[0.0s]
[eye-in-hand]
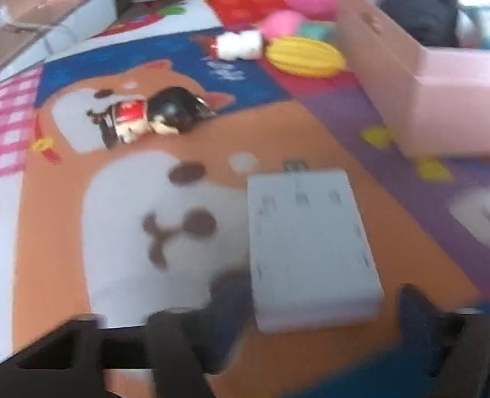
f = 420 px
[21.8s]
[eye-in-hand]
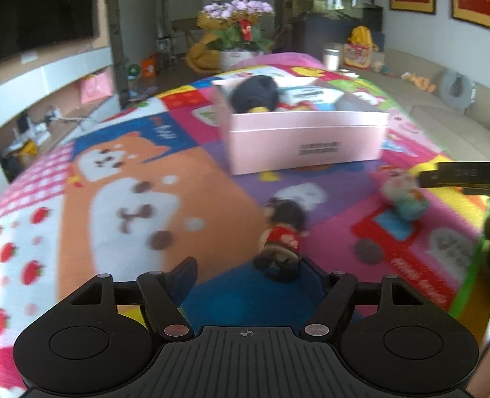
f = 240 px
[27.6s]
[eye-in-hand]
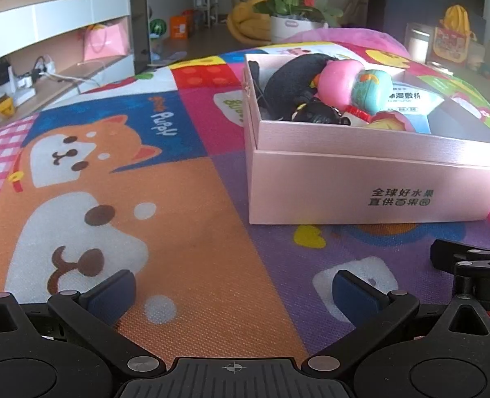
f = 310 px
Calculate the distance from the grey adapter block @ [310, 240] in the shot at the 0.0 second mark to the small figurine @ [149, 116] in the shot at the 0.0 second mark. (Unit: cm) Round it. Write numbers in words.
fifteen centimetres

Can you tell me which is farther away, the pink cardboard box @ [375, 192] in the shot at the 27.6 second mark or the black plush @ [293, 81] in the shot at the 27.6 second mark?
the black plush

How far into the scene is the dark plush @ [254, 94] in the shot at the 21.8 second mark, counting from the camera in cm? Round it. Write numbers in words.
thirty-three centimetres

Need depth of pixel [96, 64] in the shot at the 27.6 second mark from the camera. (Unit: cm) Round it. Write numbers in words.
one hundred seventy-four centimetres

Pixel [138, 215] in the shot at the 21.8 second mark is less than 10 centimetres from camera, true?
no

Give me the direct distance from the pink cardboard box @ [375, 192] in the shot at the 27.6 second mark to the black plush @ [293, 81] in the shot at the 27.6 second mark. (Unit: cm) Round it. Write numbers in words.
fourteen centimetres

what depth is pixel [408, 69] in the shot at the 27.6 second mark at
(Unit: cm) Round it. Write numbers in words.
fifty-four centimetres

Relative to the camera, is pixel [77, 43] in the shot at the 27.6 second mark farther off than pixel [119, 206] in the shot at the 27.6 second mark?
yes

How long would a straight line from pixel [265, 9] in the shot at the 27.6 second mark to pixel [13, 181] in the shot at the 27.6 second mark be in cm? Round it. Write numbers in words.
one hundred thirty centimetres

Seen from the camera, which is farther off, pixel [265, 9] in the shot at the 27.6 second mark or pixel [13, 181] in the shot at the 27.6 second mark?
pixel [265, 9] in the shot at the 27.6 second mark

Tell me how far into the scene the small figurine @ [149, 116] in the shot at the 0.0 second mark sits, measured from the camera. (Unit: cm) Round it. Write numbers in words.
twenty-six centimetres

